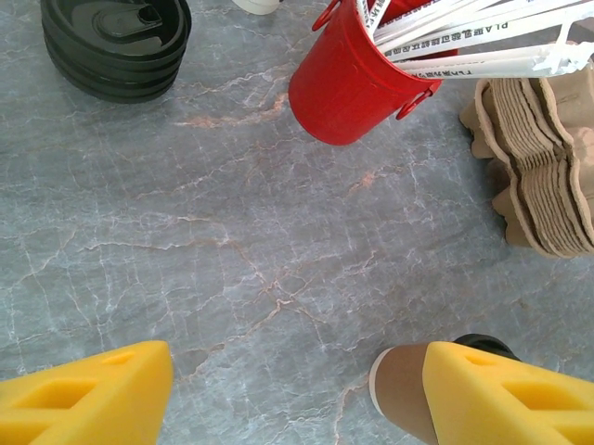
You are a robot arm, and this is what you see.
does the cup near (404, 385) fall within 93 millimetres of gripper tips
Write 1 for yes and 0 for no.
0
